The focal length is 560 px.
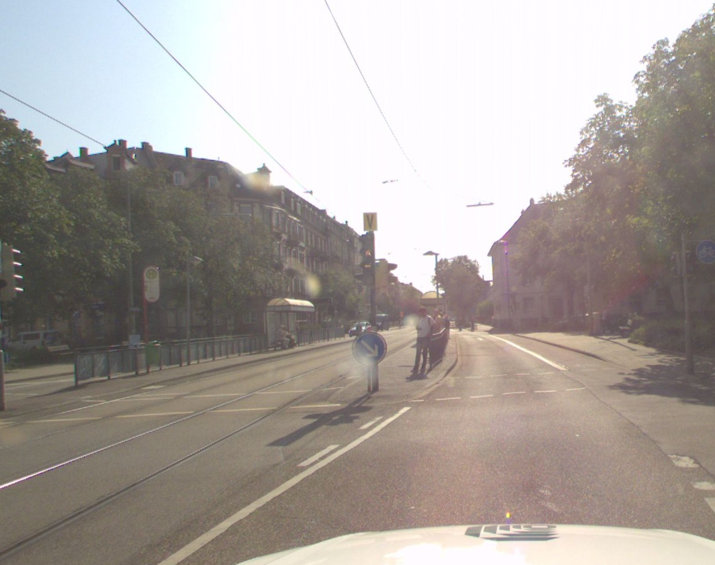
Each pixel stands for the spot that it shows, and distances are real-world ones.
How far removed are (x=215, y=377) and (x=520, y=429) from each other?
13.3m

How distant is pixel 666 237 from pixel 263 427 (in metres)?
16.1

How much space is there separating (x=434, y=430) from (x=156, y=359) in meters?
14.9

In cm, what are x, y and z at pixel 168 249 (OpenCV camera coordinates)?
(-1183, -208, 4213)

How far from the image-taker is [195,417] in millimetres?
10370

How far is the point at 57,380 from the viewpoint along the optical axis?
23.6 meters

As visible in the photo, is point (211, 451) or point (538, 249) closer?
point (211, 451)

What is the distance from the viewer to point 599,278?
34.4 meters

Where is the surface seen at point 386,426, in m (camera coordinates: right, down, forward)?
(0.47, 2.04, 8.08)

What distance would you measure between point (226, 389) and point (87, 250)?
20323 millimetres

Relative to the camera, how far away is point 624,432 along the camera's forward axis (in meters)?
6.41

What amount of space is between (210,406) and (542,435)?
716 centimetres

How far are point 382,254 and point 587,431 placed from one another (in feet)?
20.8

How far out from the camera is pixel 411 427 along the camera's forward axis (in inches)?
310

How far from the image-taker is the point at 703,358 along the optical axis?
14.7 m

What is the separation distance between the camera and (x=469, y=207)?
3350 centimetres

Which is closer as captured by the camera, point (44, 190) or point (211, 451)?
point (211, 451)

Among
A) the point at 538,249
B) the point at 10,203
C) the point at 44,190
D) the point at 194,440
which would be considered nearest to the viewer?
the point at 194,440

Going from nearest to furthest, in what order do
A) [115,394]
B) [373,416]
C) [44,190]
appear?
[373,416] → [115,394] → [44,190]

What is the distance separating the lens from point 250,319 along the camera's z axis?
66684 millimetres

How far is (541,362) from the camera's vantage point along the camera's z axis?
17409mm

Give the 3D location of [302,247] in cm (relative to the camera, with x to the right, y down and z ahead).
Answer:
(-646, -468, 8149)

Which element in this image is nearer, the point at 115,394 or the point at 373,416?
the point at 373,416
